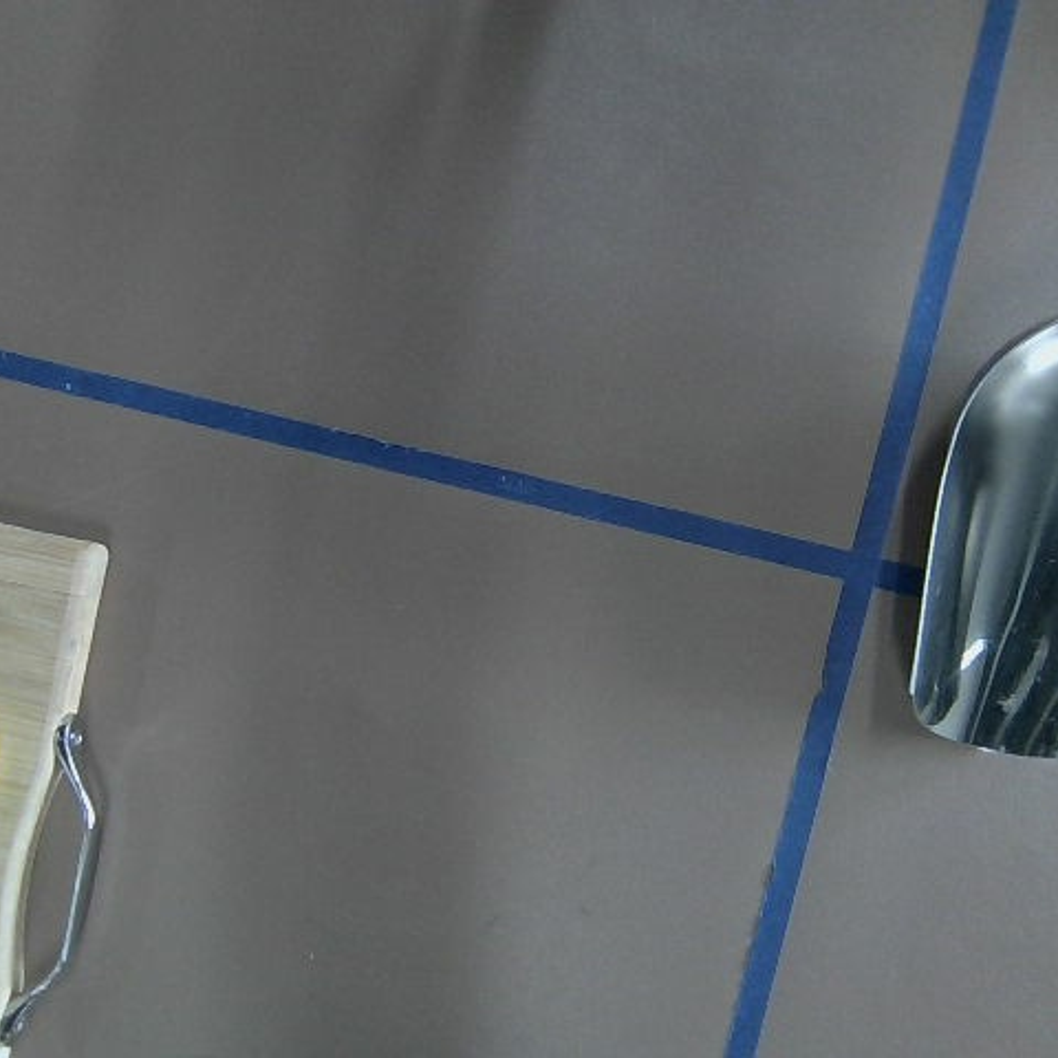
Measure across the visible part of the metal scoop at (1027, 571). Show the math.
Real size ≈ 13.6 cm
Edge pixels: (1027, 331), (1027, 754)
Size in the image = 754 − 331 = 423 px
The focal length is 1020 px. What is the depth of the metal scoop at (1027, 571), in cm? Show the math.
Depth = focal length × real size / size in the image = 1020 × 13.6 / 423 = 32.8 cm
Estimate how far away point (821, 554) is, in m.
0.350
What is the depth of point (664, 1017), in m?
0.352
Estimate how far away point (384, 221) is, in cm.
36.4
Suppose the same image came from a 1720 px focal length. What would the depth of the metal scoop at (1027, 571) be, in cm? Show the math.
Depth = focal length × real size / size in the image = 1720 × 13.6 / 423 = 55.3 cm
